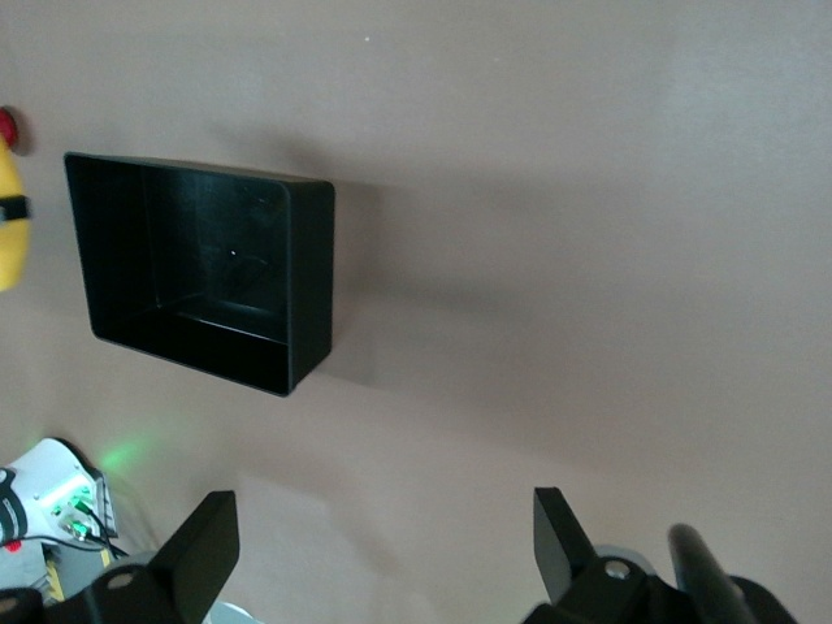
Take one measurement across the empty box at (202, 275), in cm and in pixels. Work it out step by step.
Actual span ≈ 31.3 cm
Edges: (81, 262), (332, 290)
Span in the image = √((332 - 81)² + (290 - 262)²) = 253 px
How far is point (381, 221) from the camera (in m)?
0.56
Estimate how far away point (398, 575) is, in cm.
73.0
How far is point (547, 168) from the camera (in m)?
0.48
